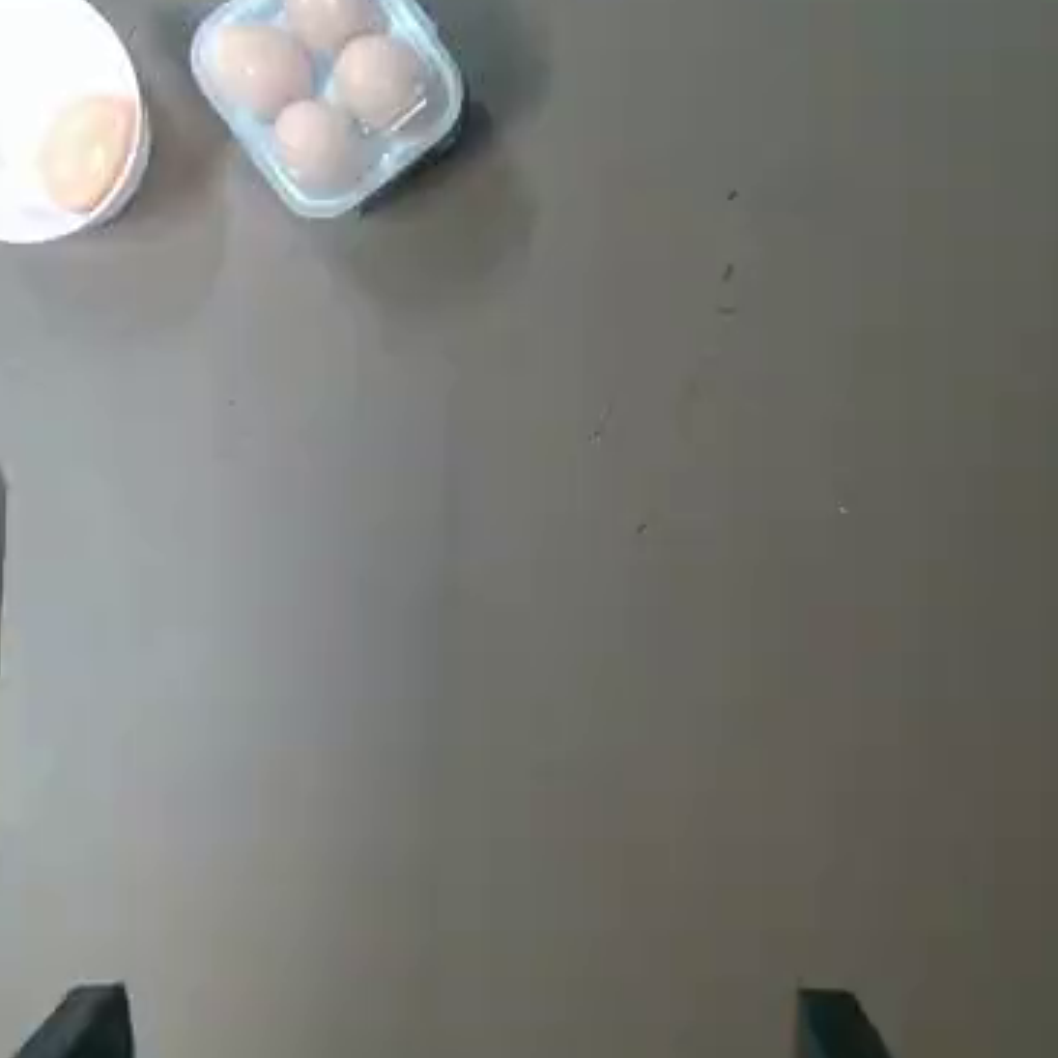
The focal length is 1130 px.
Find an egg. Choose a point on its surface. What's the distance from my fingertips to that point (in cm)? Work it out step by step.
Where the fingertips would meet: at (472, 1004), depth ~ 15.6 cm
Egg: at (262, 68), depth ~ 50.1 cm
Ahead = object depth - fingertip depth = 50.1 - 15.6 = 34.5 cm
Right of the fingertips ~ -11.4 cm
Down from the fingertips ~ -29.8 cm
Straight-line distance = sqrt(ahead**2 + right**2 + down**2) = sqrt(34.5**2 + (-11.4)**2 + (-29.8)**2) = 47.0 cm
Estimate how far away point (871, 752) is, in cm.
60.7
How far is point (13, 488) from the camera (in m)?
0.591
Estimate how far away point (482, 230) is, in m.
0.566
